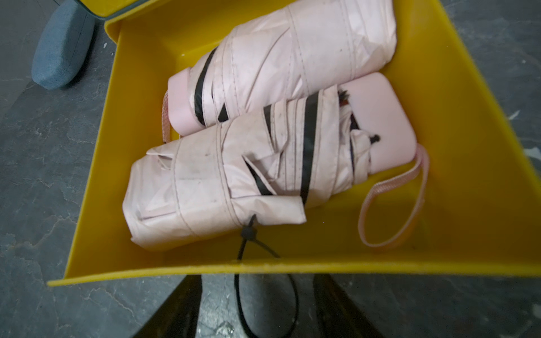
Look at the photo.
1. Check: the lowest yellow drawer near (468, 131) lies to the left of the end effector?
No.
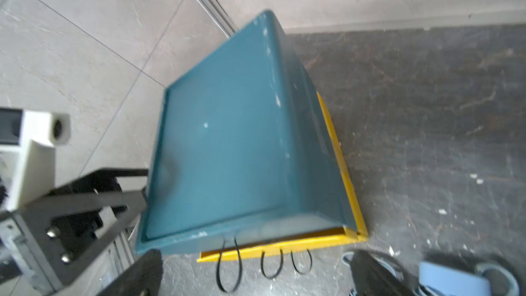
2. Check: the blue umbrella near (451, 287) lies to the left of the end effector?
No.
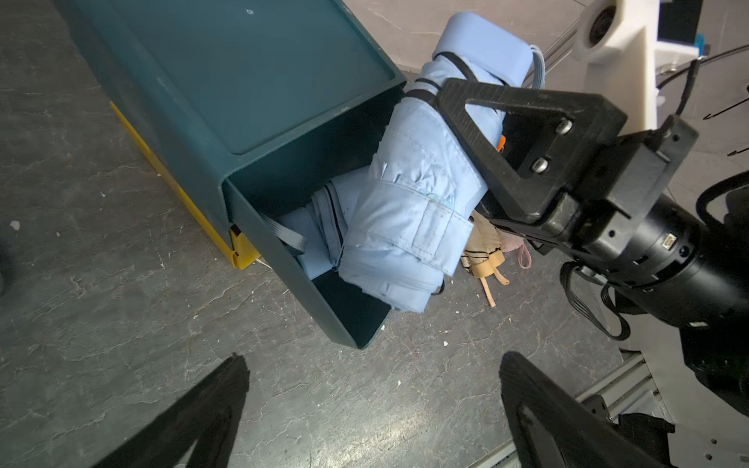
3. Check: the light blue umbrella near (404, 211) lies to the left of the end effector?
No.
